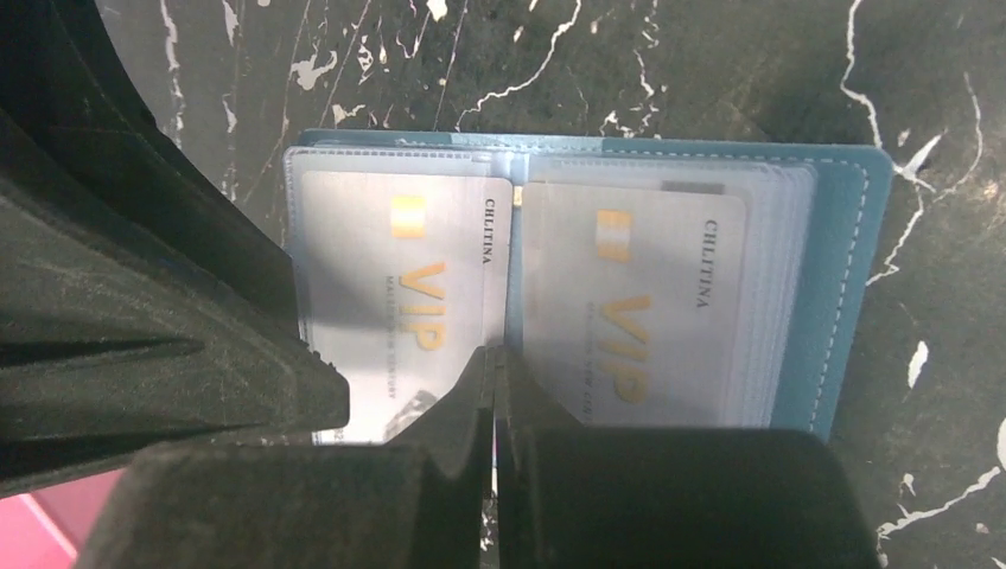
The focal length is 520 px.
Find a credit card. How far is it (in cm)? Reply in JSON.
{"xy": [634, 251], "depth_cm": 11.3}
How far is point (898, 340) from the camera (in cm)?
10.6
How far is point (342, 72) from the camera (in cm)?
16.1
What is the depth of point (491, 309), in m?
0.140
